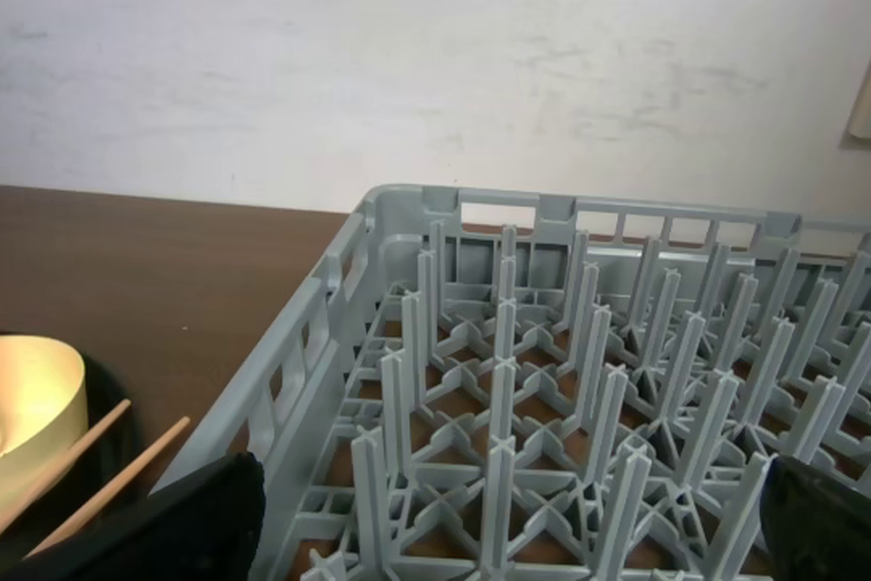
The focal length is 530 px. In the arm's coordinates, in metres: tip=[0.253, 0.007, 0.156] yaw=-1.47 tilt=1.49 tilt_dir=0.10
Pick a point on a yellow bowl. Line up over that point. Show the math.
Yellow bowl: pixel (28, 405)
Going straight down, the gripper lands: below the picture
Error right in the picture ≈ -0.274 m
Error up in the picture ≈ 0.162 m
Picture right, in the arm's axes = (cos(yaw), sin(yaw)) = (cos(-1.47), sin(-1.47)) = (0.101, -0.995)
Picture up, in the arm's axes = (-sin(yaw), cos(yaw)) = (0.995, 0.101)
Move = error right × picture right + error up × picture up = -0.274 × (0.101, -0.995) + 0.162 × (0.995, 0.101) = (0.134, 0.289) m
Target = tip + move = (0.253, 0.007) + (0.134, 0.289) = (0.387, 0.296) m
Length of the move = √(0.134² + 0.289²) = 0.319 m
Lined up before the move (within 0.02 m)? 0.319 ≥ 0.02, so no
